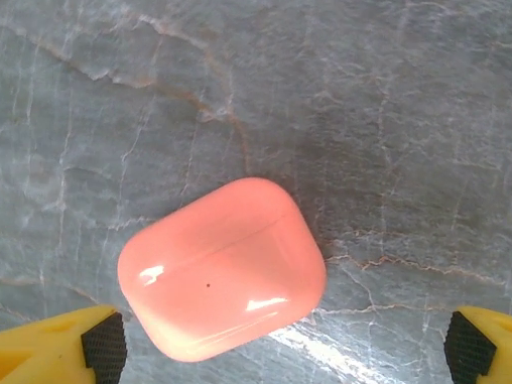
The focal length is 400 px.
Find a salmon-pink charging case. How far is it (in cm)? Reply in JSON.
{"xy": [224, 272], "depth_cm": 11.0}
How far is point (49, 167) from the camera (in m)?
0.138
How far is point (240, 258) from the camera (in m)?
0.109
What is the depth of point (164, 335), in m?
0.116
